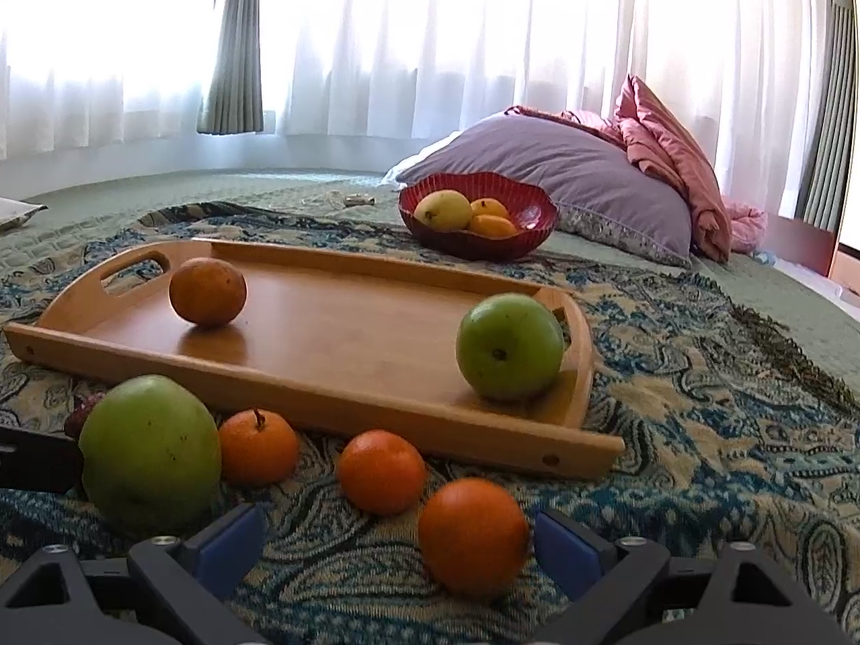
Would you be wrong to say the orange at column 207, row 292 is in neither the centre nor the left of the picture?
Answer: yes
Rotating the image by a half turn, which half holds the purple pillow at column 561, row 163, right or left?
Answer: left
